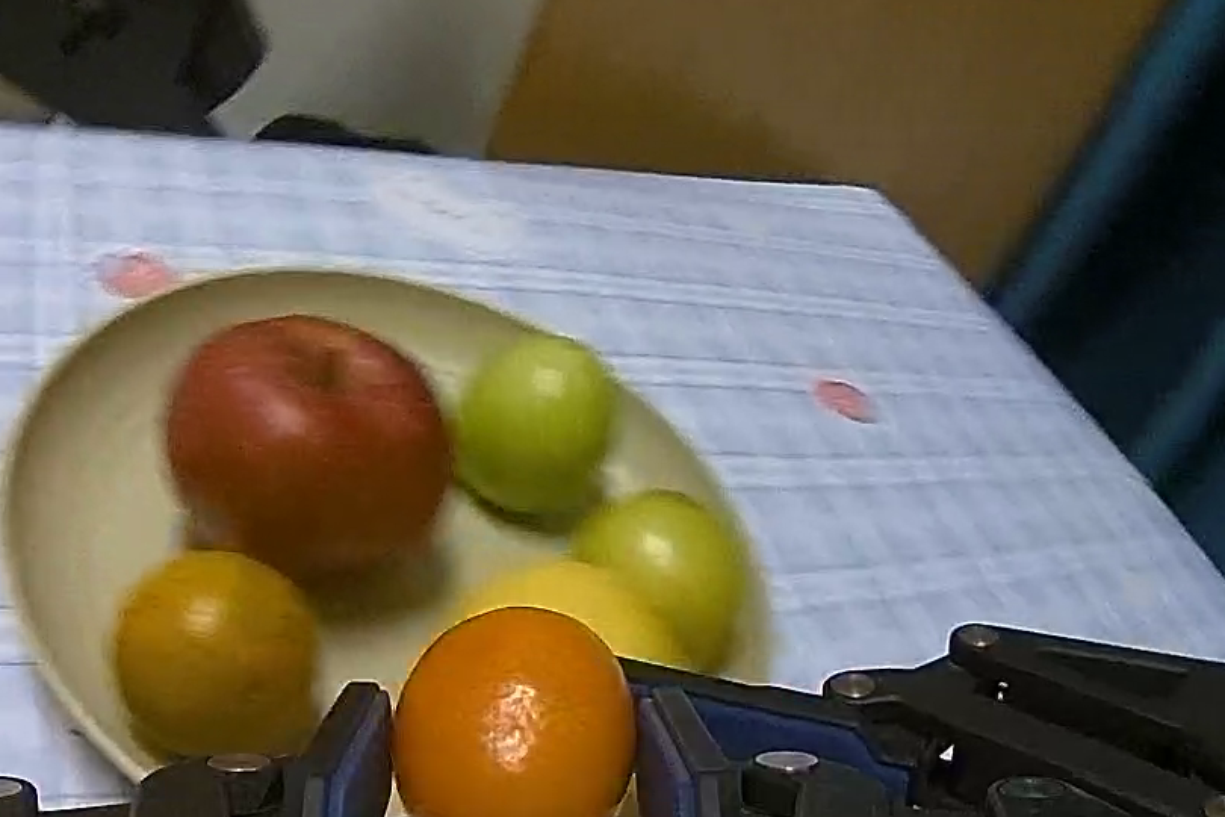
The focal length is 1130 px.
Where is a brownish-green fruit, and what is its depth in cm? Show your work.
Location: (215, 645)
Endpoints: (110, 659), (320, 649)
Span in pixels = √((320 − 110)² + (659 − 649)²) = 210 px
Physical span ≈ 4.3 cm
Distance from the camera = focal length × physical span ÷ span in pixels = 1130 × 4.3 ÷ 210 = 23.1 cm
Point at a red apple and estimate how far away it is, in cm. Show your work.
Location: (306, 438)
Endpoints: (172, 389), (440, 506)
Span in pixels = √((440 − 172)² + (506 − 389)²) = 292 px
Physical span ≈ 6.6 cm
Distance from the camera = focal length × physical span ÷ span in pixels = 1130 × 6.6 ÷ 292 = 25.5 cm
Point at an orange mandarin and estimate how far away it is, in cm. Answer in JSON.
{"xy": [517, 733], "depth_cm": 14.0}
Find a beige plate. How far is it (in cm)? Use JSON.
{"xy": [76, 483], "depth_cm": 26.4}
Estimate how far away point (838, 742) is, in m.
0.16
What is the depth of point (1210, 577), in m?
0.44
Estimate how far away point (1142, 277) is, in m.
0.59
